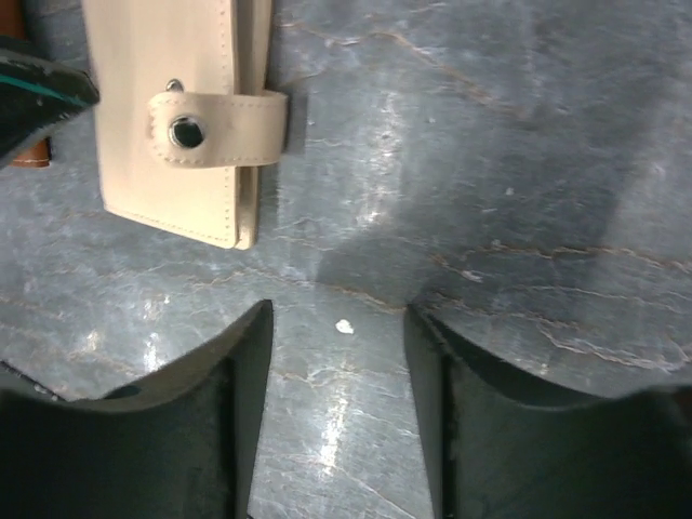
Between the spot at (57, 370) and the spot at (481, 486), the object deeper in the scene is the spot at (57, 370).
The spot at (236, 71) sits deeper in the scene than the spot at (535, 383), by 5.5 centimetres.
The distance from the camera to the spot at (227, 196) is 14.9 centimetres.
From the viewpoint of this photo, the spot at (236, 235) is 15.3 centimetres away.
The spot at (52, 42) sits 18.6 centimetres from the camera.
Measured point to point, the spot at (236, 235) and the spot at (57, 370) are 22.4 centimetres apart.
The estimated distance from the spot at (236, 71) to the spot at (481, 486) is 12.9 centimetres.
